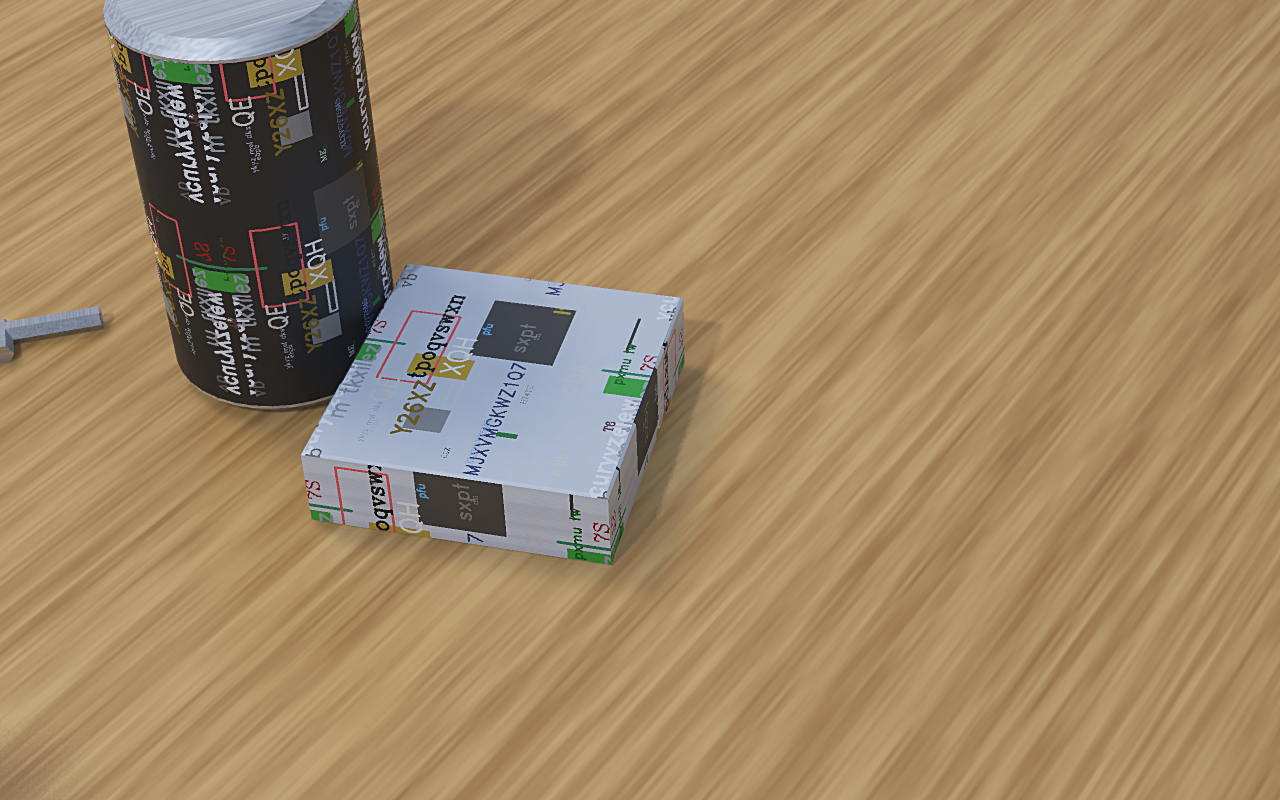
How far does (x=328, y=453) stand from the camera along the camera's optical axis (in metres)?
0.548

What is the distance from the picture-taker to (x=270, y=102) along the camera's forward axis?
53.4 cm

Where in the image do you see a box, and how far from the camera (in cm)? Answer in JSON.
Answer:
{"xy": [499, 413], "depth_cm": 55.9}

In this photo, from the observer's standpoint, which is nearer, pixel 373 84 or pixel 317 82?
pixel 317 82

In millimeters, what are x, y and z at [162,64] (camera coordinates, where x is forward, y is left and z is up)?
(527, 121, 85)

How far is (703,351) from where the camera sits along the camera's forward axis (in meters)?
0.618

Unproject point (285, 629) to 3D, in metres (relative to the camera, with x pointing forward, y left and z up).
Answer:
(0.534, 0.091, -0.059)

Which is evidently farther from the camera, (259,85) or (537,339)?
(537,339)

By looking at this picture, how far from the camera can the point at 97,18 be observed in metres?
0.783

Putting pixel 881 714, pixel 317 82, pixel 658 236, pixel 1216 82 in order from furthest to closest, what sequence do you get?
1. pixel 1216 82
2. pixel 658 236
3. pixel 317 82
4. pixel 881 714

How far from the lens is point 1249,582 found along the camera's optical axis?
538 millimetres

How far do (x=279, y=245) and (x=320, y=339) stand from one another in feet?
0.115

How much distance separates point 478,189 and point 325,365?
0.119 meters

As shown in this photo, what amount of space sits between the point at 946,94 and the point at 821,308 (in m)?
0.133

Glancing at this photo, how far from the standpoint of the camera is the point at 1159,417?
589 millimetres

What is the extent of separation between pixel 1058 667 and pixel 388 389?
193 millimetres

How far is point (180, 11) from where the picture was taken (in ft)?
1.756

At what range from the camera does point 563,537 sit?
545 mm

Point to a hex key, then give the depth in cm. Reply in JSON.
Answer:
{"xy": [46, 328], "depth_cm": 62.7}
